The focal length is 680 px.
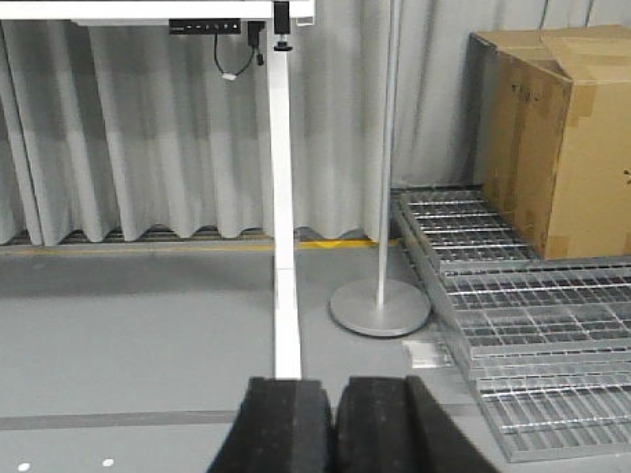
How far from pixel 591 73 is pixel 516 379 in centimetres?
71.4

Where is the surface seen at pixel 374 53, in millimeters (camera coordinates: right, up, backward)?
(172, 537, -2014)

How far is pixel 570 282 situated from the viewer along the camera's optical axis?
5.629 ft

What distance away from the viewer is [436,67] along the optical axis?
218.3cm

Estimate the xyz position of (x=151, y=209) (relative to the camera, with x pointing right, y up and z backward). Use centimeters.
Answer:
(-53.0, 8.7, -224.0)

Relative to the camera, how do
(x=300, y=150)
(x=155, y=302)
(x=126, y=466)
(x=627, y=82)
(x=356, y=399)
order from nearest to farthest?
(x=356, y=399), (x=126, y=466), (x=627, y=82), (x=155, y=302), (x=300, y=150)

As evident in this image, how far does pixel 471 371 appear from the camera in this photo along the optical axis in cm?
151.8

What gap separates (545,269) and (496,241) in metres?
0.17

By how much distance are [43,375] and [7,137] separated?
2.655 ft

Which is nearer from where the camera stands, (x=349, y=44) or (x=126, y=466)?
(x=126, y=466)

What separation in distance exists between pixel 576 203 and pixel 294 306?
761 mm

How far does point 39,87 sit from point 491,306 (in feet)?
4.58

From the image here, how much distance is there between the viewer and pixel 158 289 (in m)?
2.00

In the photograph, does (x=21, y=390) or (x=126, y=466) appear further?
(x=21, y=390)

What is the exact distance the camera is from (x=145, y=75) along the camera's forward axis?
79.56 inches

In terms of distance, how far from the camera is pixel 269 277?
2.07m

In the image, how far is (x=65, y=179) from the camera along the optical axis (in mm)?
2156

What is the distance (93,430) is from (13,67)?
106.4 cm

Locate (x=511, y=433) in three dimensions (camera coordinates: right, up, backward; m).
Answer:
(0.406, -0.410, -1.413)

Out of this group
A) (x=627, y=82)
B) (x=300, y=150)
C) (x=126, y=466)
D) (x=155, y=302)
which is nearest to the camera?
(x=126, y=466)

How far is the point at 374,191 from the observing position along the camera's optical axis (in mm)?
2184

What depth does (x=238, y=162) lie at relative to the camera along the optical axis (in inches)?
85.46

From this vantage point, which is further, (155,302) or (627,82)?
(155,302)
